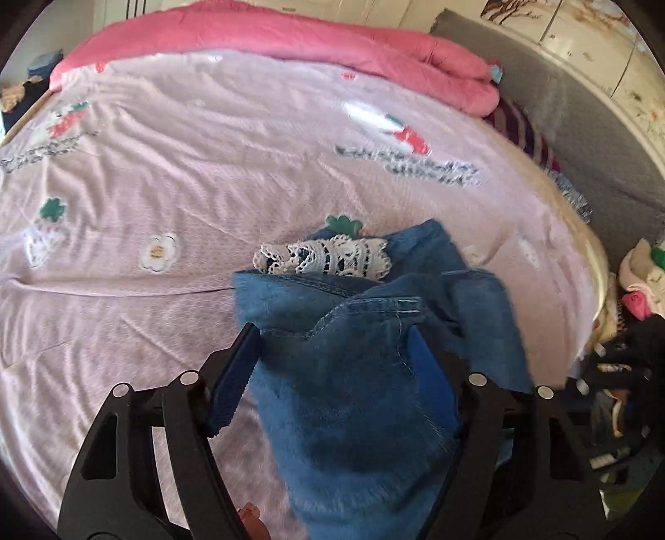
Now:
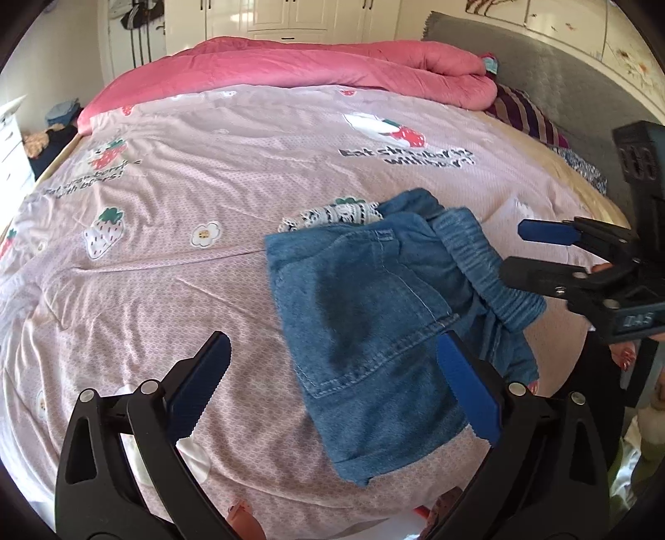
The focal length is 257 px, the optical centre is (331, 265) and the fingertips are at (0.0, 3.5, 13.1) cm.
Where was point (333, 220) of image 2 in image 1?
[332, 264]
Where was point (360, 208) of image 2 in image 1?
[366, 248]
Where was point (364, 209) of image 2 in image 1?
[370, 250]
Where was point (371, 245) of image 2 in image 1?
[386, 325]
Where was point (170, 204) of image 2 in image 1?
[120, 200]
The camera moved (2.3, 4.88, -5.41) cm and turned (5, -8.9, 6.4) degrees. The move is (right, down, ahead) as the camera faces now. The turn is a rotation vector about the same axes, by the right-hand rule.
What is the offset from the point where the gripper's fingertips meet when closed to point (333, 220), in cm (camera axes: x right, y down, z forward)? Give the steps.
Same point in image 1: (332, 264)
Lens distortion: small
Without the rotation = (332, 264) rotated by (-5, 8.9, -6.4) degrees = (373, 284)
Parallax in y = 284 − 220 = 64 px
Pixels from centre = 284 − 265 = 19 px
Depth = (focal length × move down − pixels from centre × move ahead) ÷ parallax = (257 × 4.88 − 19 × (-5.41)) ÷ 64 = (1254.16 − (-102.79)) ÷ 64 = 1356.95 ÷ 64 = 21.2 cm
Right of the camera = (x − centre x) × depth ÷ focal length = (333 − 331) × 21.2 ÷ 257 = 0.2 cm
Down from the camera = (y − centre y) × depth ÷ focal length = (220 − 265) × 21.2 ÷ 257 = -3.7 cm
From the fingertips = (right, down, depth) − fingertips = (0.2, -3.7, 21.2) − (0.0, 3.5, 13.1) = (0.2, -7.2, 8.1) cm
Between the fingers? no
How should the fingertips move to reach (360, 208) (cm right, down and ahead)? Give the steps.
Same point in image 1: (366, 248)
Lens distortion: small
Without the rotation = (366, 248) rotated by (-5, 8.9, -6.4) degrees = (407, 264)
Parallax in y = 264 − 208 = 56 px
Pixels from centre = 264 − 265 = -1 px
Depth = (focal length × move down − pixels from centre × move ahead) ÷ parallax = (257 × 4.88 − (-1) × (-5.41)) ÷ 56 = (1254.16 − 5.41) ÷ 56 = 1248.75 ÷ 56 = 22.3 cm
Right of the camera = (x − centre x) × depth ÷ focal length = (360 − 331) × 22.3 ÷ 257 = 2.5 cm
Down from the camera = (y − centre y) × depth ÷ focal length = (208 − 265) × 22.3 ÷ 257 = -4.9 cm
From the fingertips = (right, down, depth) − fingertips = (2.5, -4.9, 22.3) − (0.0, 3.5, 13.1) = (2.5, -8.4, 9.2) cm
Between the fingers? no
